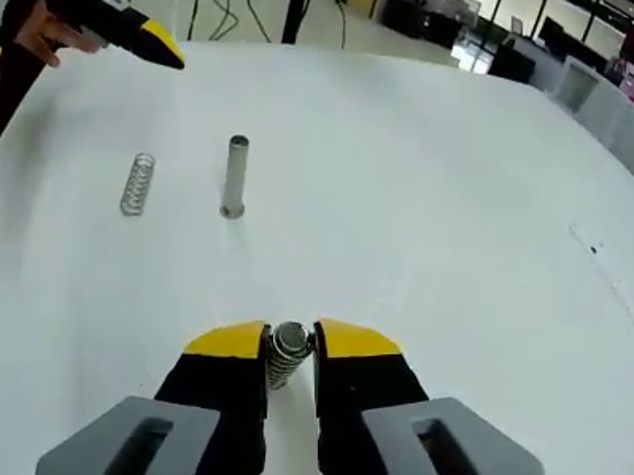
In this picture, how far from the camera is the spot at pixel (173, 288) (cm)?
I'd estimate 17.4 centimeters.
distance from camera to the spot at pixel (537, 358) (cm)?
Close to 19.7 centimeters.
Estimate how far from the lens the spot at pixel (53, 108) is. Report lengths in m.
Roughly 0.242 meters from the viewpoint.
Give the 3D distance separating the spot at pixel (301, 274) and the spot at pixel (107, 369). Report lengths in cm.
Estimated: 12.3 centimeters.
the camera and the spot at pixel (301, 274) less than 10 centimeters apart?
no
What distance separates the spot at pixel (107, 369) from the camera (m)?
Depth: 0.133 meters.
